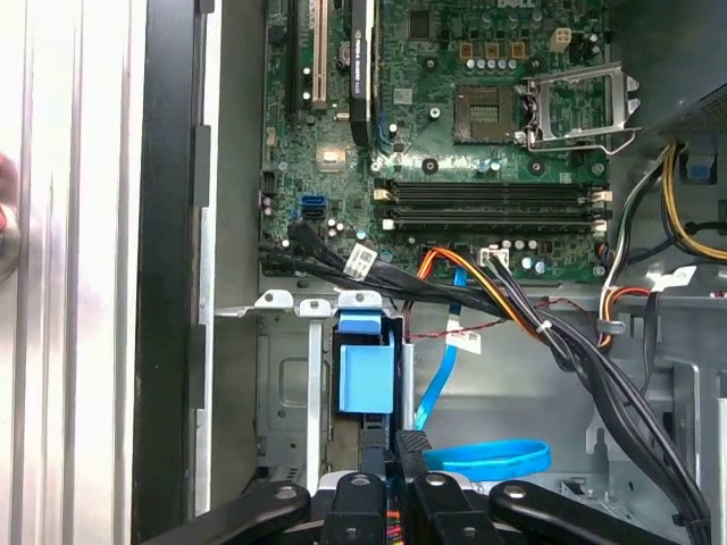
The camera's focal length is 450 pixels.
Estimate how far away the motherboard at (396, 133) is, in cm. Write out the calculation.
Physical size ≈ 23.5 cm
Edge pixels: (264, 129), (600, 141)
Size in pixels = √((600 − 264)² + (141 − 129)²) = 336 px
Depth = focal length × physical size / size in pixels = 450 × 23.5 / 336 = 31.5 cm
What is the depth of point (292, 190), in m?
0.322
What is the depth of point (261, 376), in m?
0.332
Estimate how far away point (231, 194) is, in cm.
25.0
